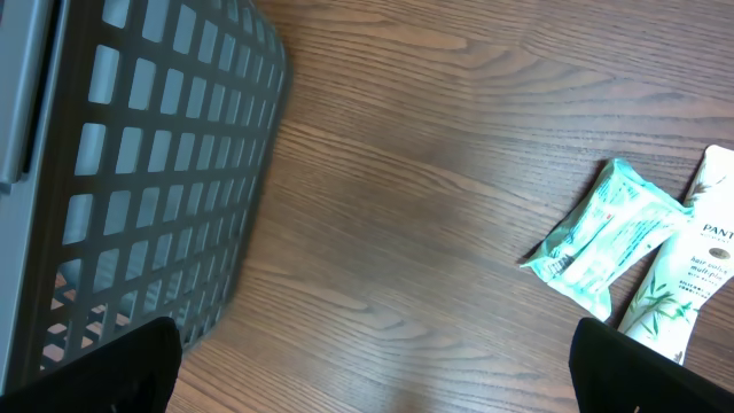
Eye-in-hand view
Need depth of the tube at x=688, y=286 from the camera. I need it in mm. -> 311 mm
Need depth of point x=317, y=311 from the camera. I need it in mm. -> 419 mm
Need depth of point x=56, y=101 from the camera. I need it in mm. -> 143 mm
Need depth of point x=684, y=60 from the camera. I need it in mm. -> 312 mm
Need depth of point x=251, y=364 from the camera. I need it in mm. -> 449 mm
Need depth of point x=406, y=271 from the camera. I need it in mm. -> 389 mm
